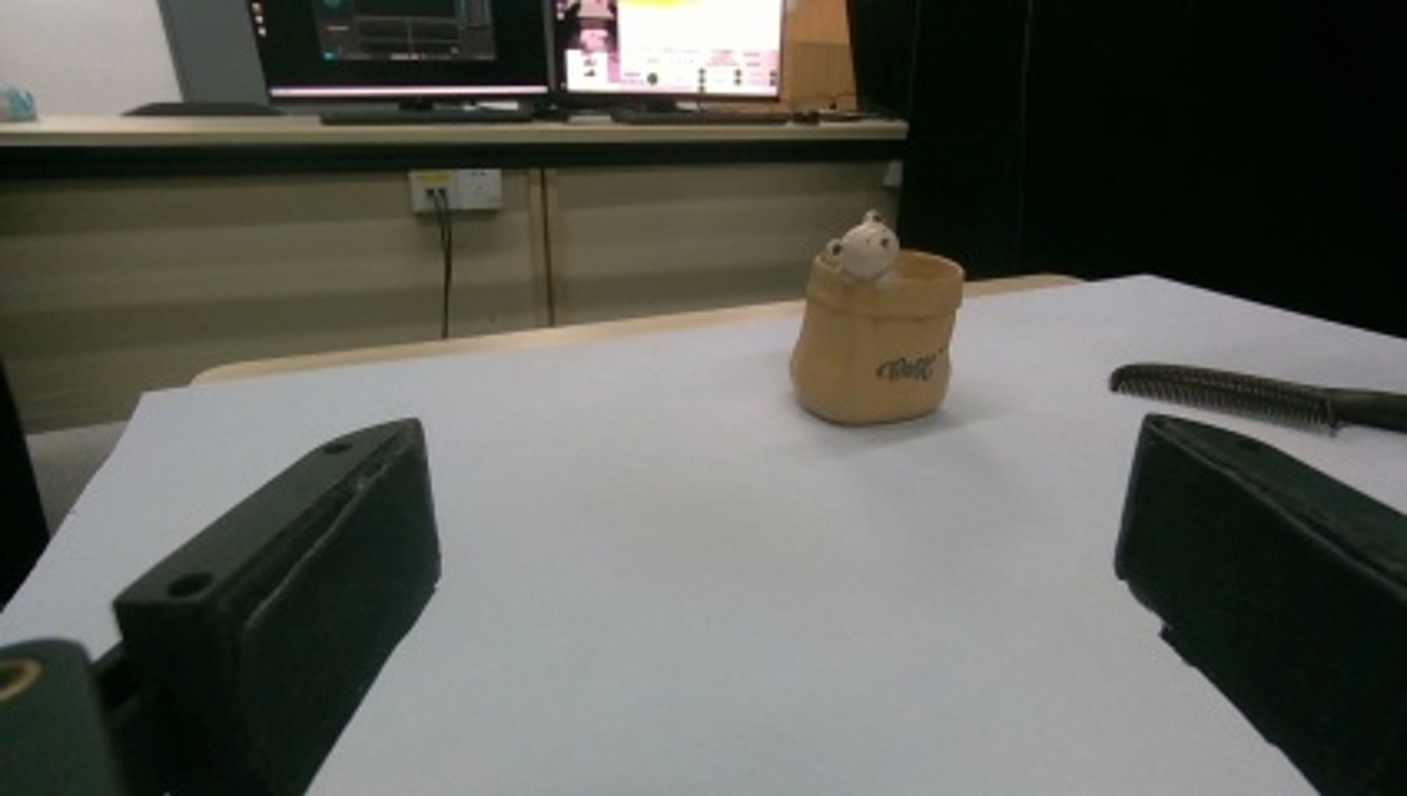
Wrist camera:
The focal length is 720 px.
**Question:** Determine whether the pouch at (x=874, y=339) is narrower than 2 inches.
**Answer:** nope

